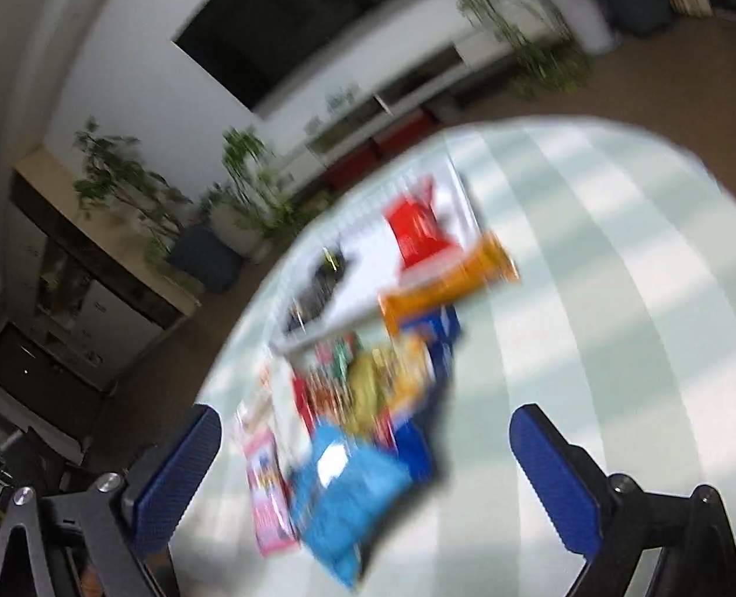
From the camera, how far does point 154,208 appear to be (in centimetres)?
223.3

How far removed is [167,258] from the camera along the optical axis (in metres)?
2.340

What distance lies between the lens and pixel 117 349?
11.101 ft

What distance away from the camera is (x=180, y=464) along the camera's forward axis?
2.98 inches

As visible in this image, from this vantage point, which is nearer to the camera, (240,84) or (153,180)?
(240,84)

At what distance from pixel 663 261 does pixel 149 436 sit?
2699mm

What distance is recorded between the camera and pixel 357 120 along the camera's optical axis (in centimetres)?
193.5

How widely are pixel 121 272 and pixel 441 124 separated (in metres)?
2.811

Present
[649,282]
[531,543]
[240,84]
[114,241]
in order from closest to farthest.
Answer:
[531,543]
[649,282]
[240,84]
[114,241]

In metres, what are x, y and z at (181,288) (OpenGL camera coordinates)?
(-1.633, 0.093, -2.848)

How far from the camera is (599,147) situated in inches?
10.97

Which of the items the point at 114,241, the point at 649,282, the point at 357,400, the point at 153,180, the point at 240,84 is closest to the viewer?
the point at 649,282

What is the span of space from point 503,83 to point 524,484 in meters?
2.105

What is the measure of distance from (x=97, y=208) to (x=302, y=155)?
77.50 inches

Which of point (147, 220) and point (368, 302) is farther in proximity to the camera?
point (147, 220)

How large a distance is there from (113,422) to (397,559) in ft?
13.505

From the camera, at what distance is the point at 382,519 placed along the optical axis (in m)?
0.209

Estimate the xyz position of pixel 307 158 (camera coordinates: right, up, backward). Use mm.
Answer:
(-341, 797, -1907)

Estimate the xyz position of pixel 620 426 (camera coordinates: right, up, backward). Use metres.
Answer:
(0.136, -0.068, -0.148)

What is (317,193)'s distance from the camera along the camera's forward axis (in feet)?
7.191

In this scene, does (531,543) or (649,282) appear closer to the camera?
(531,543)

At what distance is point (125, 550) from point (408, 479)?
0.539ft

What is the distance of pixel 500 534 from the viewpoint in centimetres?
15.5
